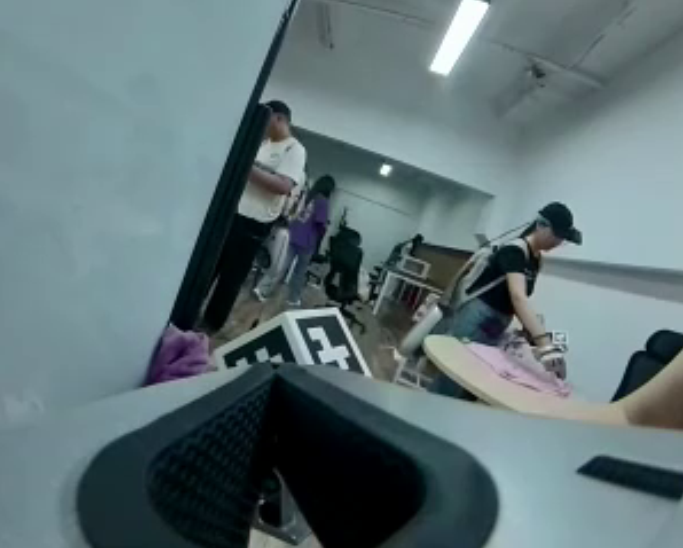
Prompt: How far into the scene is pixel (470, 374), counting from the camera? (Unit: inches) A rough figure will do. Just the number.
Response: 51

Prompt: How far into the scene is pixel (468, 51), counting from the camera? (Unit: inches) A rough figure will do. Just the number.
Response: 124

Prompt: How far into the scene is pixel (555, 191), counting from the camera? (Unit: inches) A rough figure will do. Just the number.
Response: 126

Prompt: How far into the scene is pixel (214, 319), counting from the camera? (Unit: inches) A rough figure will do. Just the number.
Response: 92

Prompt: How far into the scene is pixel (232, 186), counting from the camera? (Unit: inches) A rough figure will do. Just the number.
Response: 12

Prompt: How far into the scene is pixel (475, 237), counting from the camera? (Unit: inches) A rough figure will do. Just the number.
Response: 185

